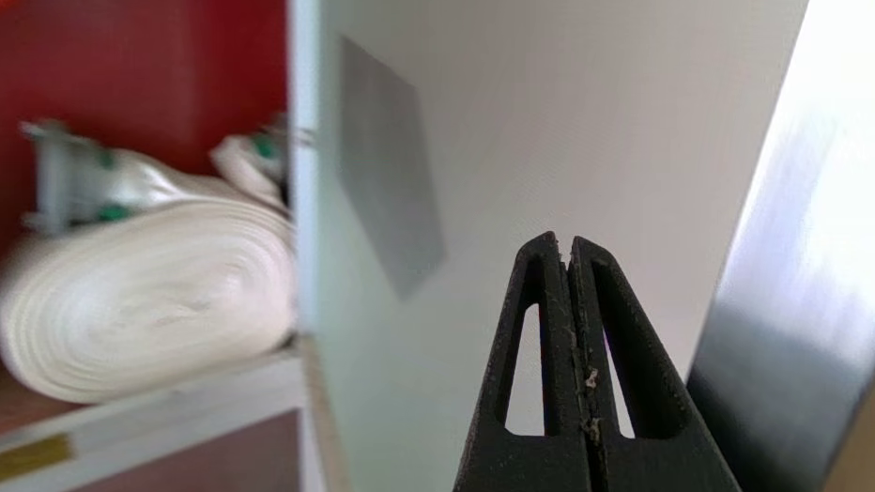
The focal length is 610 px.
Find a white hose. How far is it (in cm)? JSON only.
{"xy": [145, 299], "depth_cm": 60.5}
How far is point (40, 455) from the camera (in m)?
0.567
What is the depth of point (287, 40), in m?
0.712
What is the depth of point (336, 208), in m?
0.642
